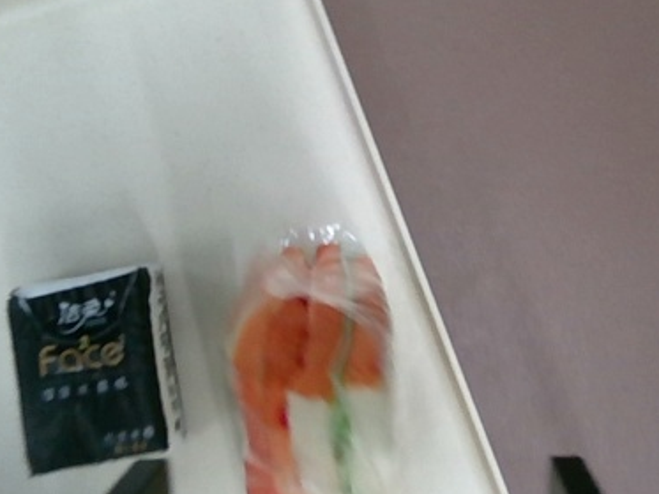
Depth to point column 103, row 22, please. 0.320 meters
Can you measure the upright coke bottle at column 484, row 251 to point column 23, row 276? The camera can't see the upright coke bottle from here.
Please tell me the depth of the tray at column 11, row 126 as seen from the camera. 0.317 meters
how far away is point column 198, row 233 from the camera in this shot 0.307 meters
